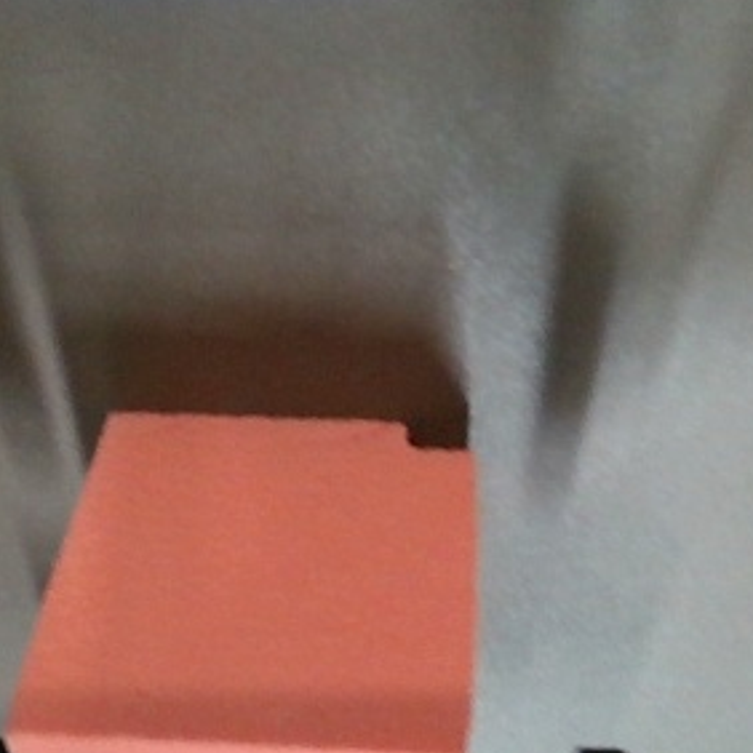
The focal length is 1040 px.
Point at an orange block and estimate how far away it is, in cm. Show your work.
Location: (241, 722)
Edges: (20, 686), (471, 693)
Span in the image = √((471 − 20)² + (693 − 686)²) = 451 px
True span ≈ 5.5 cm
Distance = focal length × true span / span in the image = 1040 × 5.5 / 451 = 12.7 cm
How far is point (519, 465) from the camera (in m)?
0.17
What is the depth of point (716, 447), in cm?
16.4
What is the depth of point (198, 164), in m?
0.14
